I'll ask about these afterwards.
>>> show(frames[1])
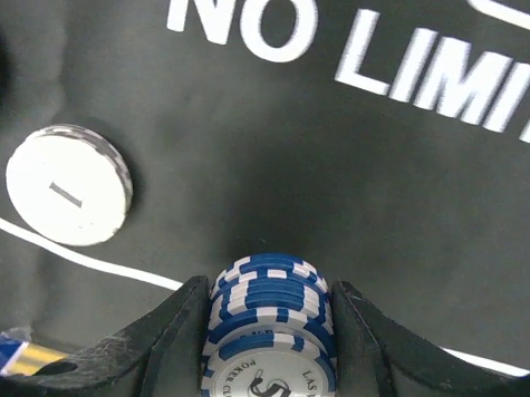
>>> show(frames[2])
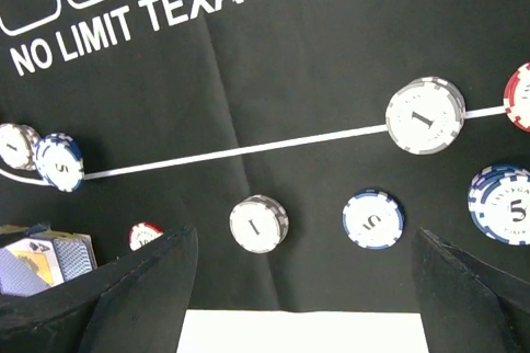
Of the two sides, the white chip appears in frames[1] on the left.
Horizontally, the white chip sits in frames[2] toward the right.
